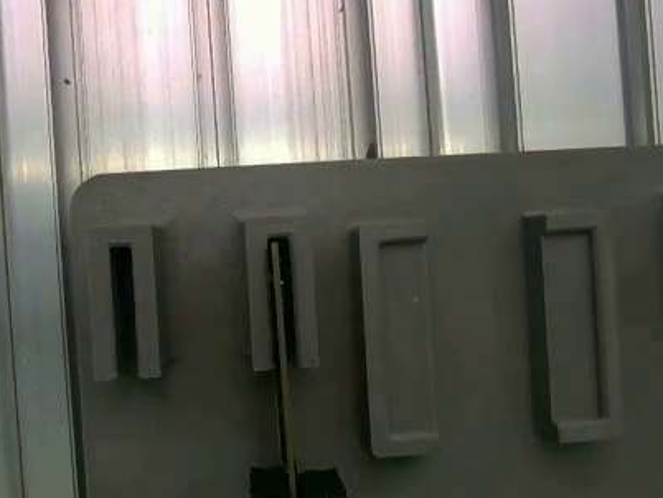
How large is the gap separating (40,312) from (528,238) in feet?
0.43

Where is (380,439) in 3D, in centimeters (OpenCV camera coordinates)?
(1.2, 4.7, 16.4)

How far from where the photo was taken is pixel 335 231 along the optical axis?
0.17 metres

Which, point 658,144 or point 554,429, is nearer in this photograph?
point 554,429

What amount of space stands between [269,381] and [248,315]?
0.02m

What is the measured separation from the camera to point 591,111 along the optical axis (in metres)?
0.19

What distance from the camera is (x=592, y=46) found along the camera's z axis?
0.19 m

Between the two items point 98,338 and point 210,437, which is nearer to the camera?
point 98,338

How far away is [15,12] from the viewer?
0.551ft

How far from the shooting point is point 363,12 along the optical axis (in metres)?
0.18

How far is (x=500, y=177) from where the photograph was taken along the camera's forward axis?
0.18m

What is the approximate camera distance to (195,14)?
182 mm

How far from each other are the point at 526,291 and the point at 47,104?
0.14 meters

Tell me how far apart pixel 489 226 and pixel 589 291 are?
29 mm

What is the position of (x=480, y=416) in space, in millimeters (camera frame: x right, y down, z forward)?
(39, 44, 179)

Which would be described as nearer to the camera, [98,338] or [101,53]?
[98,338]

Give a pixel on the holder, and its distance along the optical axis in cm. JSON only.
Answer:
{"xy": [258, 304], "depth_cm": 15.7}

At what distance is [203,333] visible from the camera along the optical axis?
0.17 m
